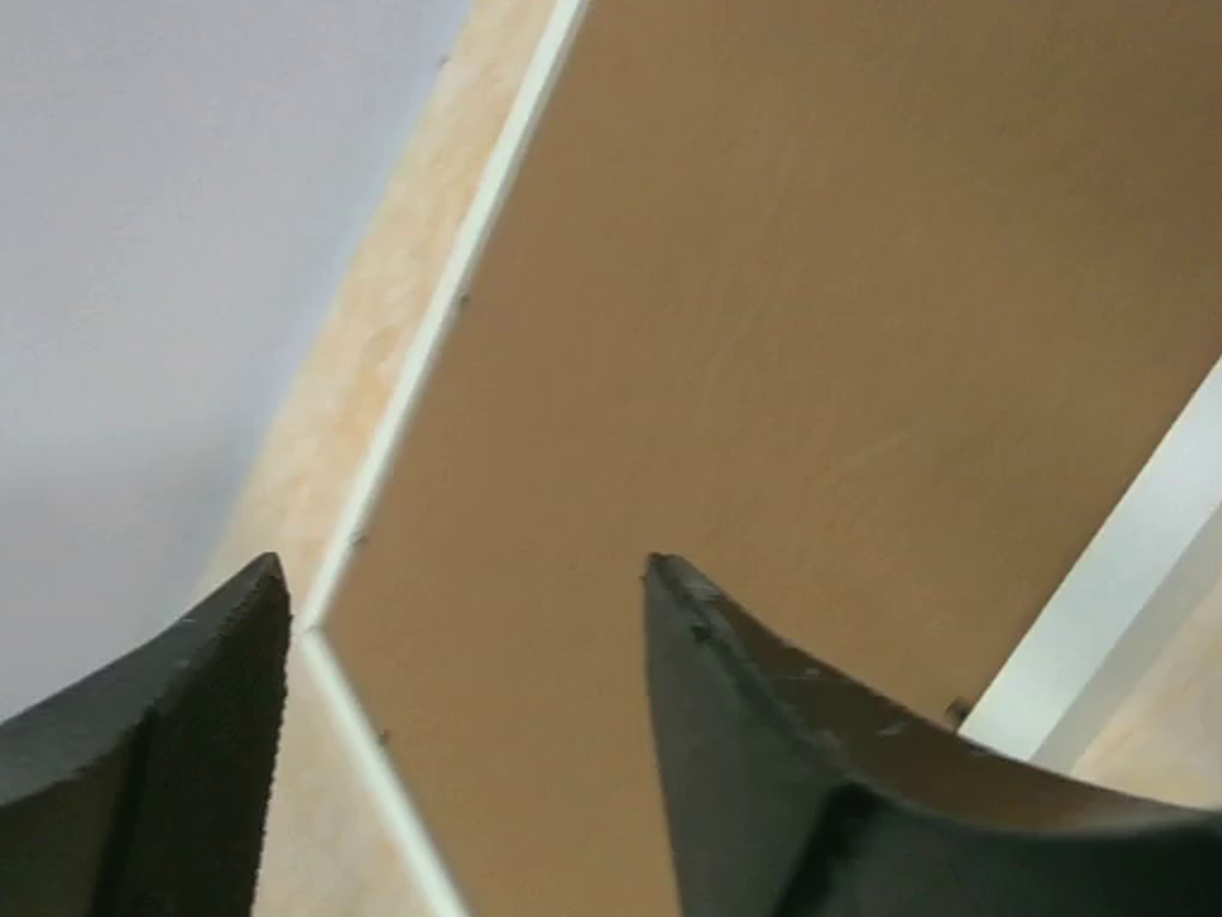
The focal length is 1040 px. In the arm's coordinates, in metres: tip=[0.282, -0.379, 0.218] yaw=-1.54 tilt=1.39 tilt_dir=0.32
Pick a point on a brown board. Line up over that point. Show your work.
Brown board: at (949, 123)
Where the gripper would land: (1149, 685)
Offset right in the image ≈ -0.016 m
Offset up in the image ≈ 0.173 m
Image right, in the arm's axes = (cos(yaw), sin(yaw)) = (cos(-1.54), sin(-1.54)) = (0.031, -1.000)
Image up, in the arm's axes = (-sin(yaw), cos(yaw)) = (1.000, 0.031)
Move = offset right * image right + offset up * image up = -0.016 * (0.031, -1.000) + 0.173 * (1.000, 0.031) = (0.173, 0.021) m
Goal = tip + move = (0.282, -0.379) + (0.173, 0.021) = (0.455, -0.358) m
Distance to move = sqrt(0.173^2 + 0.021^2) = 0.174 m
Lined up to begin with (within 0.02 m)? 0.174 >= 0.02, so no
